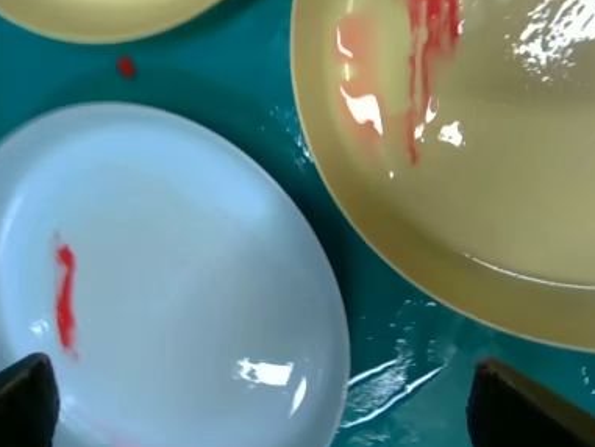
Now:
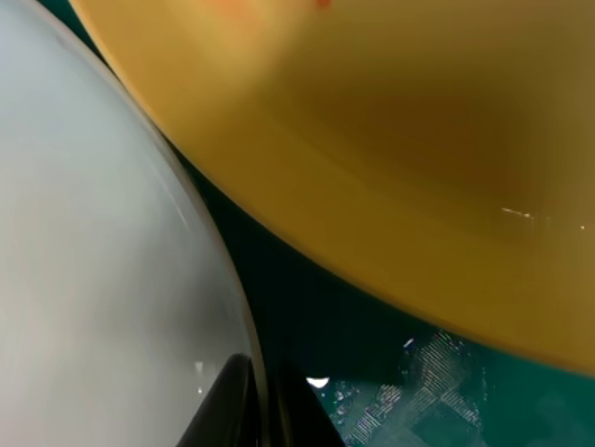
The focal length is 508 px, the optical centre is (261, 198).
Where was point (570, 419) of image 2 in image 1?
[561, 355]
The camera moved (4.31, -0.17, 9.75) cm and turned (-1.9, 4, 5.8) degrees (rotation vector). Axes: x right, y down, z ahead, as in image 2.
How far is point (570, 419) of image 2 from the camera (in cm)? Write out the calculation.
Match in image 1: (561, 355)
Lens distortion: small
With the camera's turn undone = (561, 355) rotated by (1.9, -4, -5.8) degrees = (525, 303)
Parallax in y = 303 - 419 = -116 px
Pixels from centre = 303 - 198 = 105 px
Depth = (focal length * move down - pixels from centre * move ahead) / parallax = (508 * (-0.17) - 105 * 9.75) / (-116) = (-86.36 - 1023.75) / (-116) = -1110.11 / (-116) = 9.6 cm
